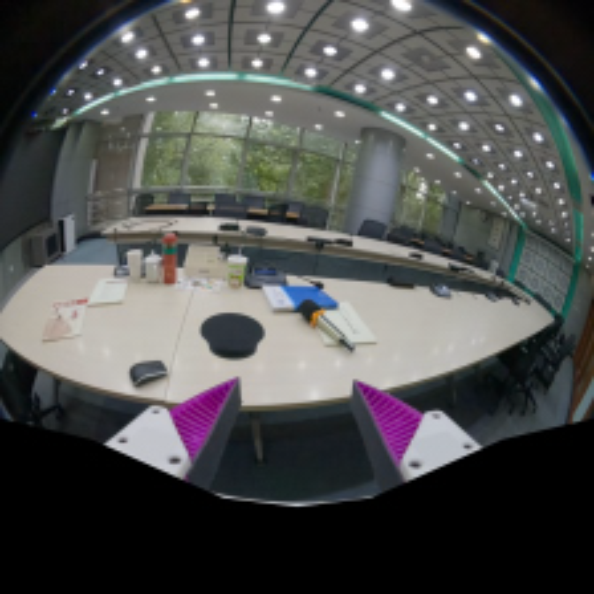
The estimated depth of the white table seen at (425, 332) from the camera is 96 cm.
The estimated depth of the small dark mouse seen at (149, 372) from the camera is 46 cm.
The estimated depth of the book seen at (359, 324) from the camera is 90 cm.
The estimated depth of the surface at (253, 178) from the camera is 509 cm.
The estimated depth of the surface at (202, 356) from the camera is 60 cm.
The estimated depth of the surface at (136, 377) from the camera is 43 cm.
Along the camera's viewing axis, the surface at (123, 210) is 411 cm out.
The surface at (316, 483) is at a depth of 93 cm.
